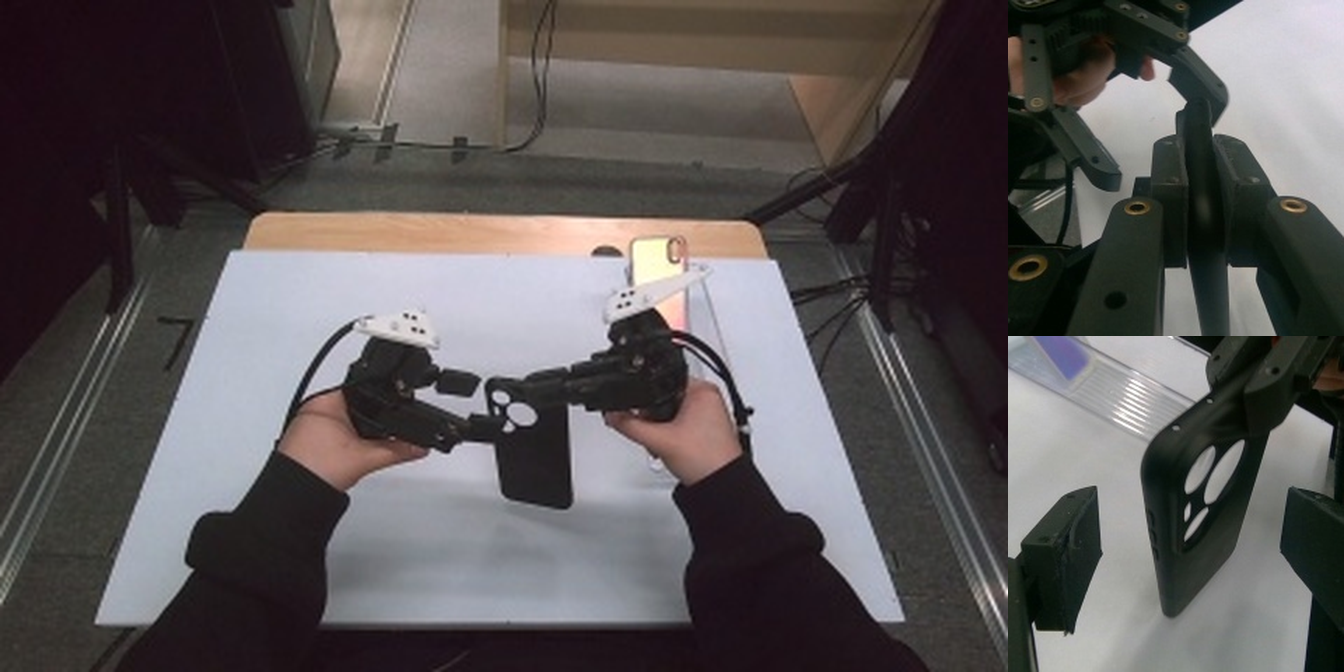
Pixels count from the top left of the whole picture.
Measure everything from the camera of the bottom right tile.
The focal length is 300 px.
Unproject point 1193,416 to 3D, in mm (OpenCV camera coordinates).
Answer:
(6, -31, 108)

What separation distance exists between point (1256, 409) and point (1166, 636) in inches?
7.31

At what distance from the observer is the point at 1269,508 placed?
34.3cm

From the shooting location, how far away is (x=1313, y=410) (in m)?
0.498

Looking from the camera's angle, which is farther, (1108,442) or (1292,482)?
(1292,482)

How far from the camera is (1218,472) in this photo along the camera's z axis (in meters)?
0.344

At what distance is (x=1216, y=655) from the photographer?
234mm

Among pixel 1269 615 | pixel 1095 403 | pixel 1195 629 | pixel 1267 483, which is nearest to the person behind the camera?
pixel 1195 629

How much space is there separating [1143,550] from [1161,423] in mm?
166

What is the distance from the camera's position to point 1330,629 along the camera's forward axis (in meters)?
0.282

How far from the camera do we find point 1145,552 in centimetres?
26.1

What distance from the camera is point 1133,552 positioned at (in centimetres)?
25.7

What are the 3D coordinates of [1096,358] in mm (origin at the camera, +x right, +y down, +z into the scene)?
(-102, -186, 383)

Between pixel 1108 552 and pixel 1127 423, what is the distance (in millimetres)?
158

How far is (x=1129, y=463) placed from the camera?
309mm

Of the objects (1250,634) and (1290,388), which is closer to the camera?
(1290,388)

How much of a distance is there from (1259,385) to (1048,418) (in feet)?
0.871
